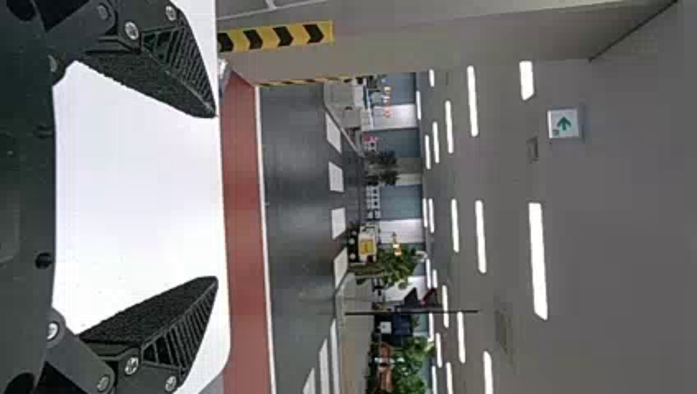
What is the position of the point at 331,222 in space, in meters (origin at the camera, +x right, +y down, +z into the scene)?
(-0.422, 0.501, 6.654)

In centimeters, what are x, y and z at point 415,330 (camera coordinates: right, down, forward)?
(230.2, 510.3, 1340.7)

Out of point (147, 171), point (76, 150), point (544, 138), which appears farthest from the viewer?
point (544, 138)

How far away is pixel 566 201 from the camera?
3.23m

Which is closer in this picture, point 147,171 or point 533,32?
point 147,171

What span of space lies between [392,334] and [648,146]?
1211.1 cm

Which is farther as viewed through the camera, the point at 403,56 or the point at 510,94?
the point at 510,94

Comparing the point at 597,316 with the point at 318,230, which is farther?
the point at 318,230

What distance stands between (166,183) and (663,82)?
8.694 feet

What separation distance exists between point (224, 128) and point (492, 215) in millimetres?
4455

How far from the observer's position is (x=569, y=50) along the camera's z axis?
8.296ft

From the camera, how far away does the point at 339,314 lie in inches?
256.24

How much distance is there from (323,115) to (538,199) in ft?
12.89

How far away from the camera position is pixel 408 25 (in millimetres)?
2076

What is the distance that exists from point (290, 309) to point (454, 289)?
6.42 metres

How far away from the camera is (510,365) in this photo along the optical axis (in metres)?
5.01

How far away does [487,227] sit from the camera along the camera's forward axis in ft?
19.38

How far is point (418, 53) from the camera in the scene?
8.102 ft

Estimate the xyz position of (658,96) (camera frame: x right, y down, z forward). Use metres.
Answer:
(1.787, -0.585, 2.076)

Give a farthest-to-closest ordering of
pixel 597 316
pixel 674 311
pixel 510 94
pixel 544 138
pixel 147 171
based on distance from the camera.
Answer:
pixel 510 94 → pixel 544 138 → pixel 597 316 → pixel 674 311 → pixel 147 171

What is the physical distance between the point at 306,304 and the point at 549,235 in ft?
9.41

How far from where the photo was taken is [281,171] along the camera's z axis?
149.28 inches

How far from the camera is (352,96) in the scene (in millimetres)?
7210
